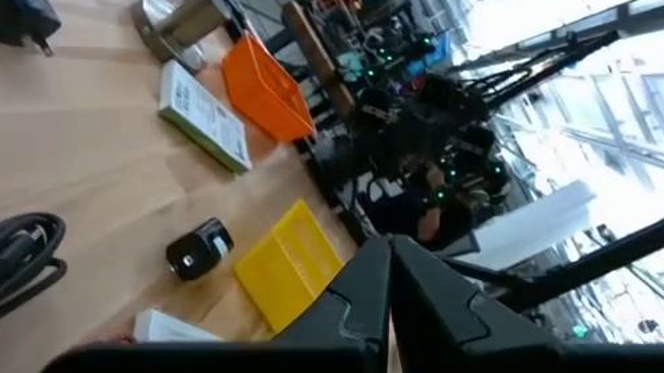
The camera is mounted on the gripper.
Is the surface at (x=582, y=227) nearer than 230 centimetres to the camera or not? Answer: no
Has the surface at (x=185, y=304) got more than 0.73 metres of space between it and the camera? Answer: no
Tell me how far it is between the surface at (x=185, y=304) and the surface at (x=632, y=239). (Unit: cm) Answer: 75.9 centimetres
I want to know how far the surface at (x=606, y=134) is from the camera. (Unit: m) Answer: 3.782 metres
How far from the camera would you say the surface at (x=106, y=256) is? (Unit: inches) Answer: 11.1 inches
